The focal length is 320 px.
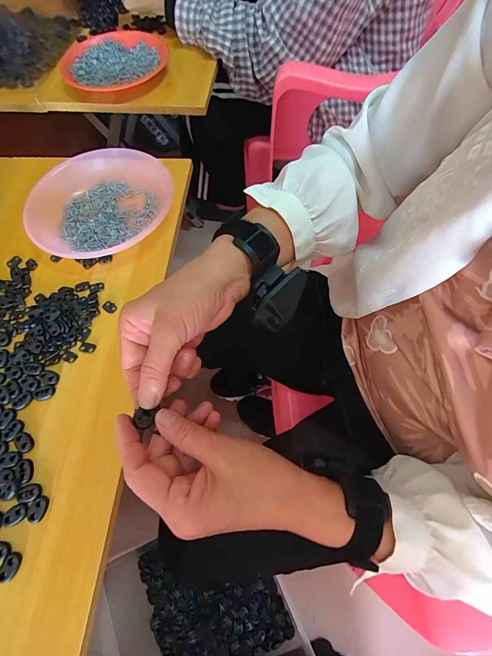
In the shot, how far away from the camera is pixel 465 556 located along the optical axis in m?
0.213

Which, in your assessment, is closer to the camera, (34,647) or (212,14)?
(34,647)

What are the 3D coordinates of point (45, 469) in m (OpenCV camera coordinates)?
(-0.195, 0.138, 0.312)

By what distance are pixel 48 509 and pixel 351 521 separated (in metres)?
0.270

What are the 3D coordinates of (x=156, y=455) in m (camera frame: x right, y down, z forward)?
(-0.064, 0.091, 0.230)

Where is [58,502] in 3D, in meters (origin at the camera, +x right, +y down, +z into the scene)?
(-0.176, 0.164, 0.300)

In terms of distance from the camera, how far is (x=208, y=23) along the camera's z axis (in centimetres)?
57.1

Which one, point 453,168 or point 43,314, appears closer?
point 453,168

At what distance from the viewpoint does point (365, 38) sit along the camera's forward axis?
0.616m

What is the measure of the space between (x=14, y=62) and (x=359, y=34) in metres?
0.649

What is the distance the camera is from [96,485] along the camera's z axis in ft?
1.008

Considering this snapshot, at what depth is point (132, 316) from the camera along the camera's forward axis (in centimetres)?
24.8

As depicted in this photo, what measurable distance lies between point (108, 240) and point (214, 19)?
486 mm

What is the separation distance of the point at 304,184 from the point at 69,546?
386 mm

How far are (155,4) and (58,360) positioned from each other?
73.2 cm

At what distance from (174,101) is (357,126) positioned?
421 mm

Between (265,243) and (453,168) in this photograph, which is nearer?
(453,168)

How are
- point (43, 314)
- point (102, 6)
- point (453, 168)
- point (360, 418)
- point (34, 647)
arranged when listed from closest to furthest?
point (453, 168), point (34, 647), point (43, 314), point (360, 418), point (102, 6)

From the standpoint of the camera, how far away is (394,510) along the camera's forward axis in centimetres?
22.4

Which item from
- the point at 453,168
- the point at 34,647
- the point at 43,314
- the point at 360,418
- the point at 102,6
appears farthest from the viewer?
the point at 102,6

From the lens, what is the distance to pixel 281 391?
0.542 m

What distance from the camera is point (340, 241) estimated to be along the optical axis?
0.318m

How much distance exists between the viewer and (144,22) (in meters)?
0.651
